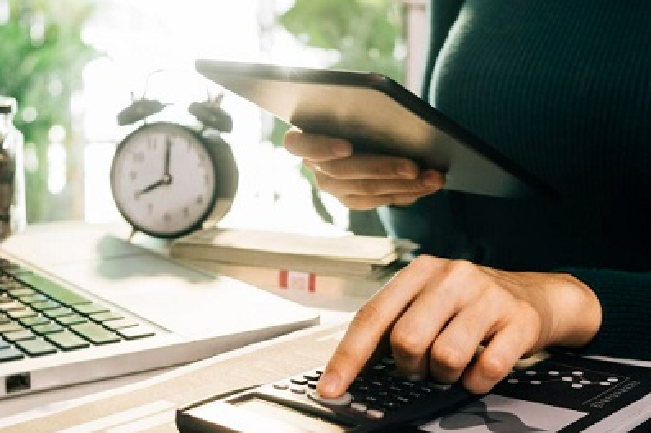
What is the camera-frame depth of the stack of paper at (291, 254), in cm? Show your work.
Opposite edges: (168, 243), (406, 257)
True size parallel to the image plane ≈ 24.7 cm
Size in the image = sqrt((406 - 168)^2 + (257 - 243)^2) = 238 px
Focal length ≈ 1000 px
Depth = focal length * true size / size in the image = 1000 * 24.7 / 238 = 103.8 cm
